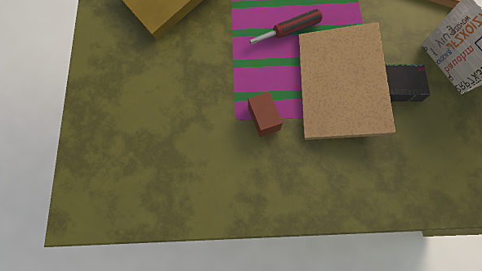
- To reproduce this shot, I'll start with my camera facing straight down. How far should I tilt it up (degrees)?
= 18
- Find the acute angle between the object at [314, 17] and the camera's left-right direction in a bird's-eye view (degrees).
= 24
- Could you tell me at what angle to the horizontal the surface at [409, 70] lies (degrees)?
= 0
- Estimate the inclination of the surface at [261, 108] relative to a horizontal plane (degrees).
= 0
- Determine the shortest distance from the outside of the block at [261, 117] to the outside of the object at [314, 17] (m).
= 0.093
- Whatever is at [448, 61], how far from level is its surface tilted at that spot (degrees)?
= 90
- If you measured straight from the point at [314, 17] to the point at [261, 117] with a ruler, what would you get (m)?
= 0.192
